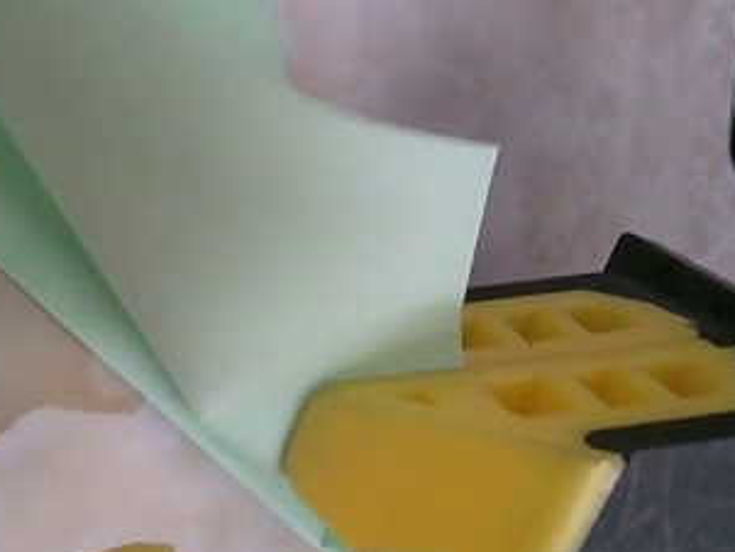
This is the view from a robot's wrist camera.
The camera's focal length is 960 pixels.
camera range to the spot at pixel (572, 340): 13.6 cm
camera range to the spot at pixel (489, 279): 21.3 cm
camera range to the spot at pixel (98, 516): 12.4 cm
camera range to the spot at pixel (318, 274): 12.4 cm
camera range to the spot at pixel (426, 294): 12.9 cm
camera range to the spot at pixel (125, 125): 11.4 cm
